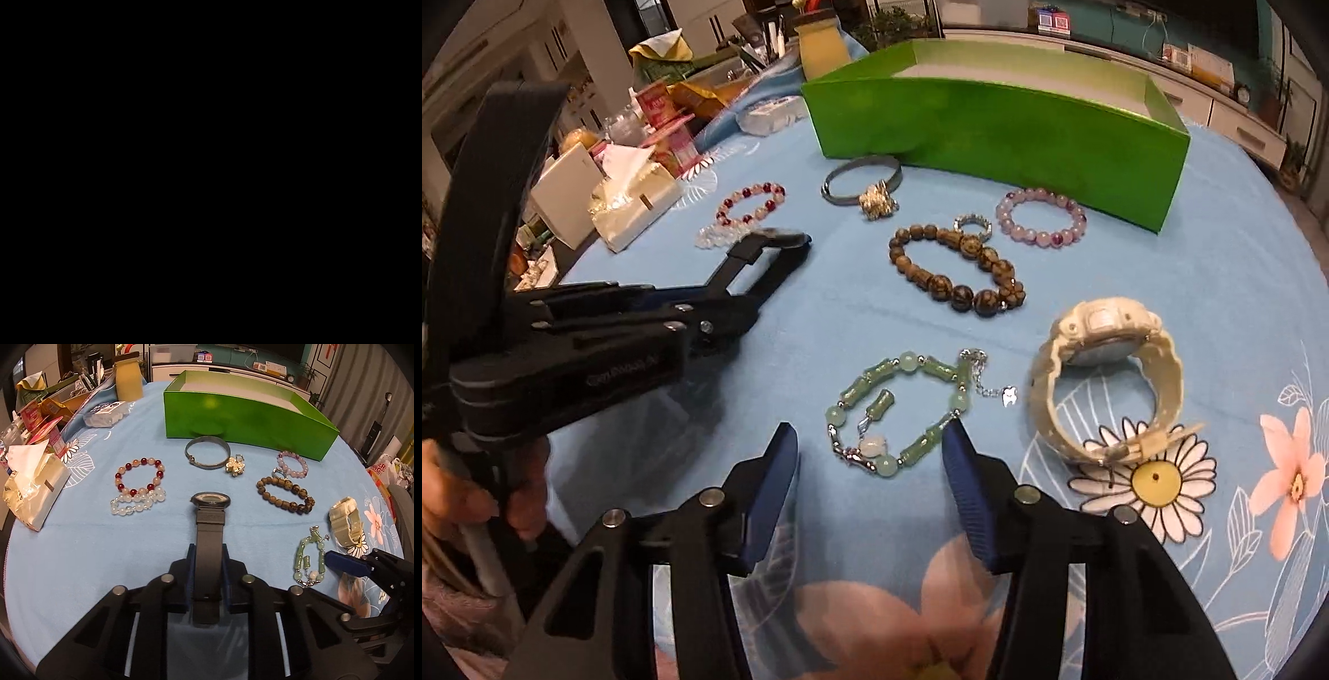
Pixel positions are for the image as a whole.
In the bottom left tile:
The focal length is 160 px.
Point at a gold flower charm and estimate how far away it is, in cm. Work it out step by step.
Pixel: (235, 467)
Edge pixels: (233, 456), (236, 476)
Size in pixels = sqrt((236 - 233)^2 + (476 - 456)^2) = 20 px
True size: about 2.3 cm
Depth = focal length * true size / size in pixels = 160 * 2.3 / 20 = 18.4 cm
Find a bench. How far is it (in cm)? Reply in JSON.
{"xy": [77, 551], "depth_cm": 11.2}
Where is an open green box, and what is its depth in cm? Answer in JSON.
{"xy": [246, 414], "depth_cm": 17.6}
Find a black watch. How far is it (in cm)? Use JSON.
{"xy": [209, 525], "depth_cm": 11.9}
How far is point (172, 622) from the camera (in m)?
0.095
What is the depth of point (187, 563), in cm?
9.6
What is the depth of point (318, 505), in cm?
17.3
